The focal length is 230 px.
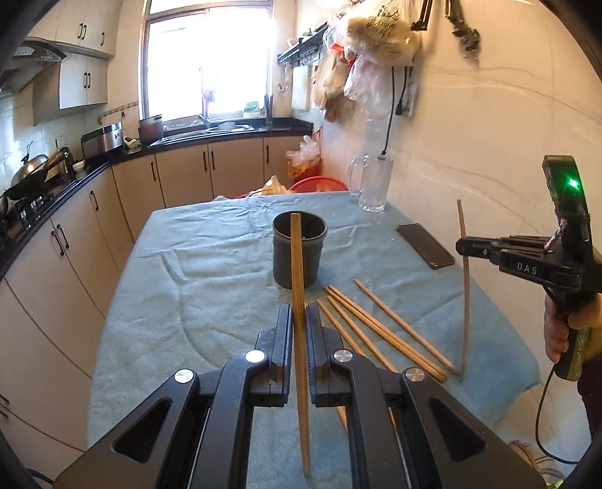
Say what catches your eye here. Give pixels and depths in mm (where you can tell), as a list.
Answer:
- cloth (188, 301): 329 mm
- chopstick (297, 263)

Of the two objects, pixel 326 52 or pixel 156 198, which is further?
pixel 156 198

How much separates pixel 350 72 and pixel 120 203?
1632mm

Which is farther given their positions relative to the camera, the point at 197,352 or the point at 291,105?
the point at 291,105

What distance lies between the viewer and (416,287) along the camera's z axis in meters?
0.38

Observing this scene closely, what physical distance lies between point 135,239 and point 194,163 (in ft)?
2.54

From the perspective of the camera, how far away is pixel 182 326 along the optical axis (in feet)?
0.95

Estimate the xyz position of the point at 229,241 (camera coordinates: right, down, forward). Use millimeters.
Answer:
(-145, -19, 465)

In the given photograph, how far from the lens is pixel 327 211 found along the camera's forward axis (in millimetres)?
592

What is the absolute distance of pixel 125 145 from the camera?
1.35 metres

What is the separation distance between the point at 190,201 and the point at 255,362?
1.64 meters

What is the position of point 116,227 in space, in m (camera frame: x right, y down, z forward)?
(-1.252, -0.161, 1.221)

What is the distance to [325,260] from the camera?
0.43 meters

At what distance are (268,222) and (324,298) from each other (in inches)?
9.90

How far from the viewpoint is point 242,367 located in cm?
6.8

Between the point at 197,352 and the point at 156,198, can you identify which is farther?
the point at 156,198

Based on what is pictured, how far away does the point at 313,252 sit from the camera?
13.06 inches

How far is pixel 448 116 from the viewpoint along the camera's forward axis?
1.540ft
